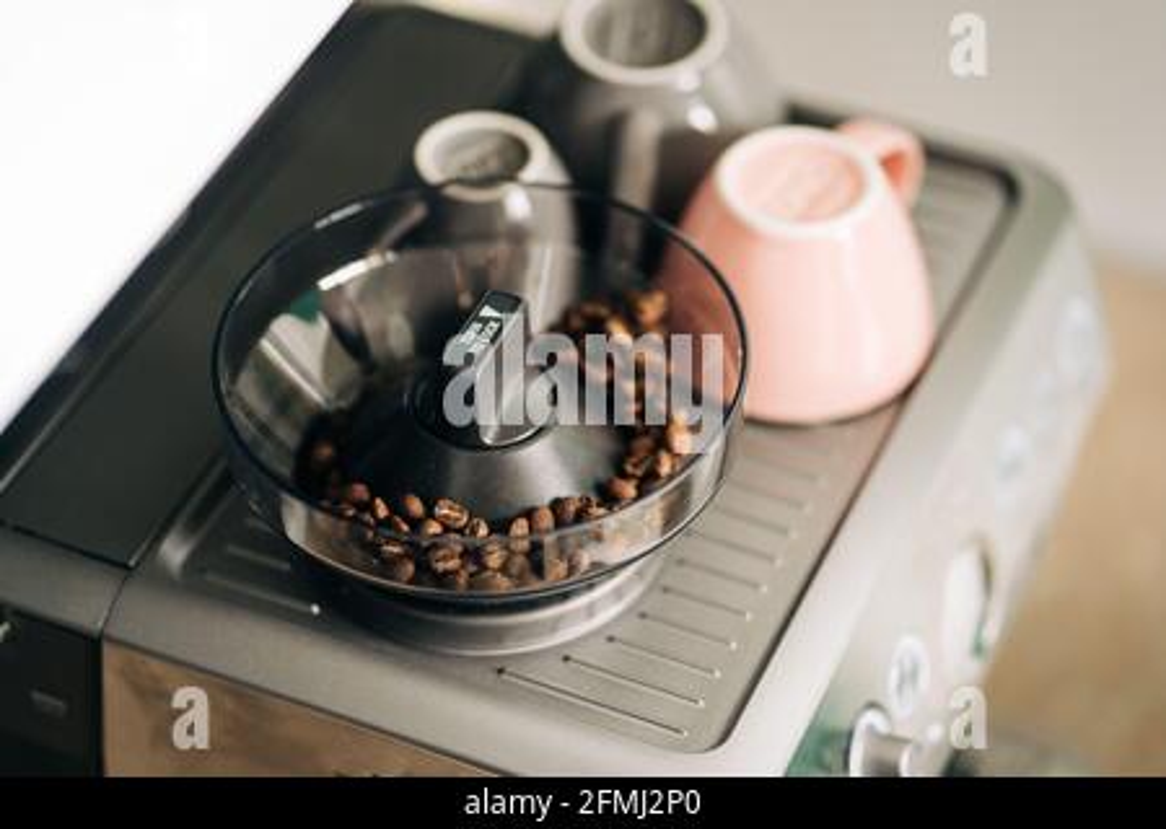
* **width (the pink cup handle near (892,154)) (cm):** 1.2
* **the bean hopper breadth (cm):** 13.5
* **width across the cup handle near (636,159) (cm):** 1.3
